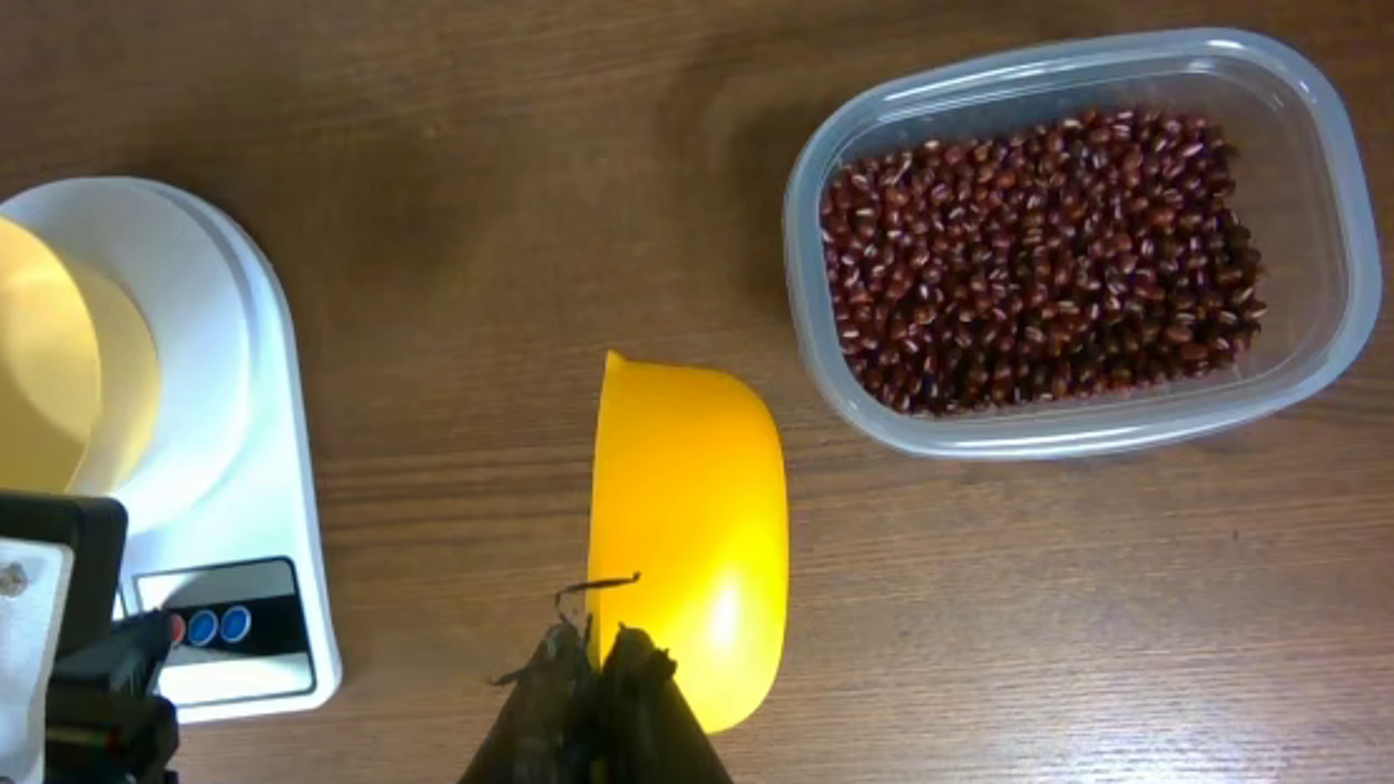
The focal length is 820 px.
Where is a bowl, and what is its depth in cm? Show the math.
Location: (1229, 76)
Endpoints: (793, 297), (1368, 201)
Span in pixels = √((1368 - 793)² + (297 - 201)²) = 583 px
Actual span ≈ 16.4 cm
Distance from the camera = focal length × actual span / span in pixels = 820 × 16.4 / 583 = 23.1 cm
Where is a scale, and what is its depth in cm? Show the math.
Location: (219, 496)
Endpoints: (118, 179), (276, 711)
Span in pixels = √((276 - 118)² + (711 - 179)²) = 555 px
Actual span ≈ 21.9 cm
Distance from the camera = focal length × actual span / span in pixels = 820 × 21.9 / 555 = 32.4 cm
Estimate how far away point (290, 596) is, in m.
0.317
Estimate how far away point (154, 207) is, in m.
0.314
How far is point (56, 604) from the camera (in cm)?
20.5
